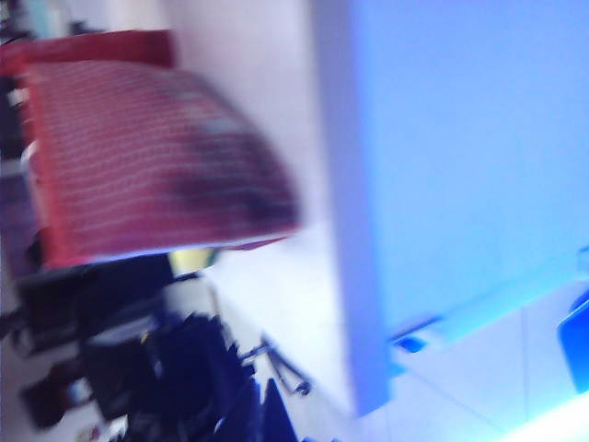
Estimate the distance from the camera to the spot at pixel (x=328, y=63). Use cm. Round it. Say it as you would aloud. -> sixteen centimetres
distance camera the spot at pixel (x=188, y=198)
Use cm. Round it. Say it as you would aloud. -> seventeen centimetres
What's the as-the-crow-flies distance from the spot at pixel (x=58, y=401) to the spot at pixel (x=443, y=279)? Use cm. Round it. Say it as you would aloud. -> two hundred thirty-two centimetres
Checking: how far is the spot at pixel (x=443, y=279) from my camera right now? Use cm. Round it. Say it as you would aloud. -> twenty-two centimetres
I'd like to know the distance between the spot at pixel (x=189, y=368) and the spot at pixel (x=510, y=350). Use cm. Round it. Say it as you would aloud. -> one hundred fifty-six centimetres
